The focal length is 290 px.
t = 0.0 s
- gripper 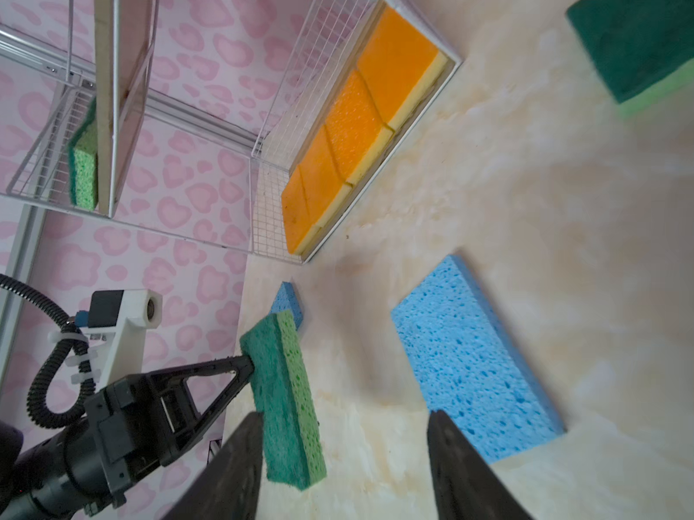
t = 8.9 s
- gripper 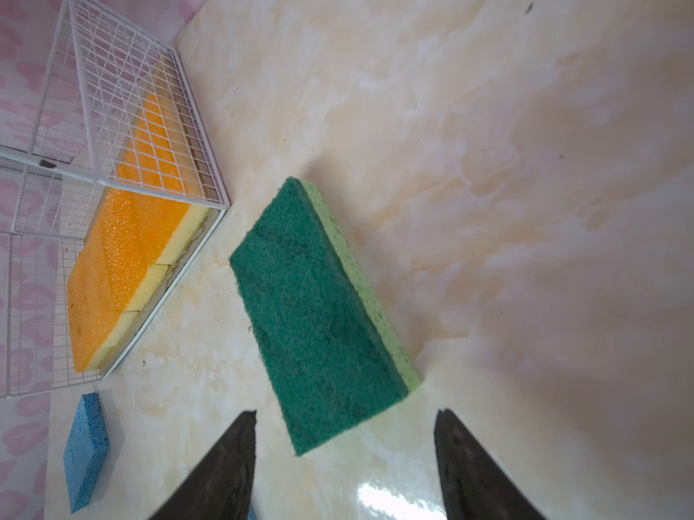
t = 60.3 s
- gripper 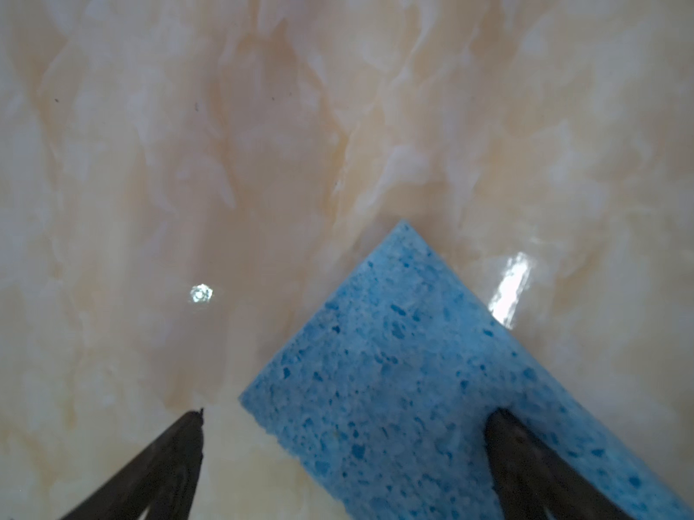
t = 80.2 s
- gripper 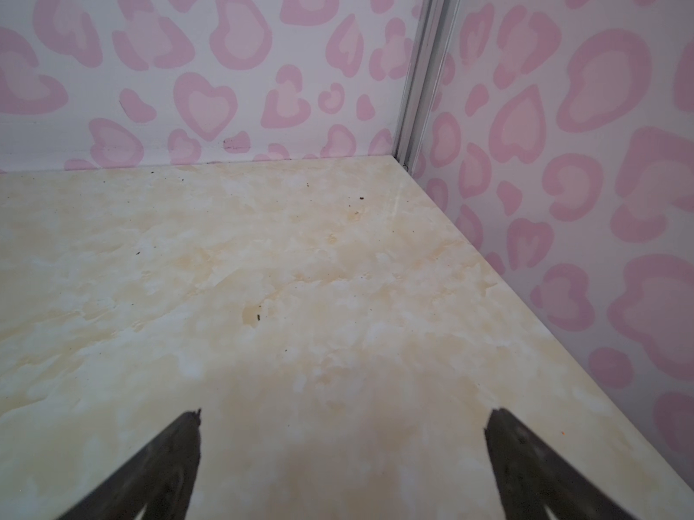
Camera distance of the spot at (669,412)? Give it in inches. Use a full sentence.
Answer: From where the picture was taken, the spot at (669,412) is about 9.1 inches away.
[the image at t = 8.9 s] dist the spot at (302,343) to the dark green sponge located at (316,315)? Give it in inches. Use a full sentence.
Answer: As the crow flies, the spot at (302,343) to the dark green sponge located at (316,315) is 0.6 inches.
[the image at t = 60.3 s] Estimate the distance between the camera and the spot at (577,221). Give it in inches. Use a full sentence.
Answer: The range from the camera to the spot at (577,221) is 3.3 inches.
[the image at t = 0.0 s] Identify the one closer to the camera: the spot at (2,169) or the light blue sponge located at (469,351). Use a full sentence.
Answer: Comparing the spot at (2,169) and the light blue sponge located at (469,351), the smaller distance from the camera belongs to the light blue sponge located at (469,351).
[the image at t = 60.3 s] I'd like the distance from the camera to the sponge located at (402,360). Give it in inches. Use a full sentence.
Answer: The image puts the sponge located at (402,360) at a depth of 3.3 inches.
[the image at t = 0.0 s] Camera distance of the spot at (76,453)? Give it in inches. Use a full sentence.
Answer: The spot at (76,453) has a depth from the camera of 8.1 inches.
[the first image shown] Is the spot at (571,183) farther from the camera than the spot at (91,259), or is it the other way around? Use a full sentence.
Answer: Comparing the spot at (571,183) with the spot at (91,259), the object at greater depth is the spot at (91,259).
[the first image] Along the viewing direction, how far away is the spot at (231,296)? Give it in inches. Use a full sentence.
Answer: The depth at the spot at (231,296) is 29.9 inches.
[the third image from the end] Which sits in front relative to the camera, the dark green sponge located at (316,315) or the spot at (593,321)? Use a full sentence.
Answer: Of the dark green sponge located at (316,315) and the spot at (593,321), the one in front from the camera's view is the spot at (593,321).
